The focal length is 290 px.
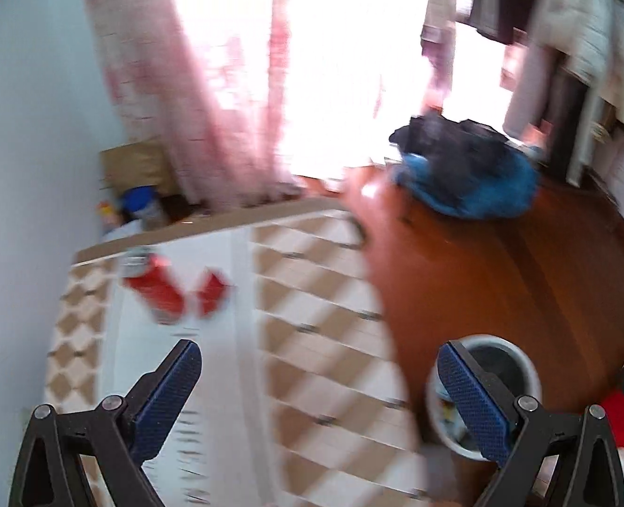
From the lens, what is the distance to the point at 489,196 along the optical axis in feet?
2.883

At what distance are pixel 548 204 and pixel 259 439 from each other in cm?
152.8

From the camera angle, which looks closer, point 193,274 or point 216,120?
point 193,274

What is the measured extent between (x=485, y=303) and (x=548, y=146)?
697mm

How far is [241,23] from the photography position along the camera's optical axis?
61.2 centimetres

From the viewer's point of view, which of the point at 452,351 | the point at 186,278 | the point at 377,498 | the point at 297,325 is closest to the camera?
the point at 452,351

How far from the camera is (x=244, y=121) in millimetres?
849

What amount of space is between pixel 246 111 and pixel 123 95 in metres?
0.492

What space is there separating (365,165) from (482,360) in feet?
3.172

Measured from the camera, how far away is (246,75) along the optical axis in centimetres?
75.0

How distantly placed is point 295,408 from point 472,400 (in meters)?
0.267

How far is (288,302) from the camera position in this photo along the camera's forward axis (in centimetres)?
38.2

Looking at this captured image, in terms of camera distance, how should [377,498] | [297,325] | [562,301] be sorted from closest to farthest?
[377,498] < [297,325] < [562,301]

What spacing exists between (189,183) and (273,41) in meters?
0.639

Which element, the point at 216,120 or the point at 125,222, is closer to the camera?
the point at 216,120

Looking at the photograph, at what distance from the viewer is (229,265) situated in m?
0.424

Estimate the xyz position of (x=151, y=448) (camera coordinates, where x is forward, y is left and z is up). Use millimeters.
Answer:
(61, 48, -57)

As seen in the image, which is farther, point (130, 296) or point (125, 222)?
point (125, 222)

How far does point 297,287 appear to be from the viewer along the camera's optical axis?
0.395 m

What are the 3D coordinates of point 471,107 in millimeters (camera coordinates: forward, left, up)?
(1007, -693, 643)

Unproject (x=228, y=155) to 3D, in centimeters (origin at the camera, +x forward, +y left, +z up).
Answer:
(91.9, 28.4, 33.3)

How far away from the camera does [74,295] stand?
0.400 meters

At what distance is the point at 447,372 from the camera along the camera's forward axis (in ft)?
0.315
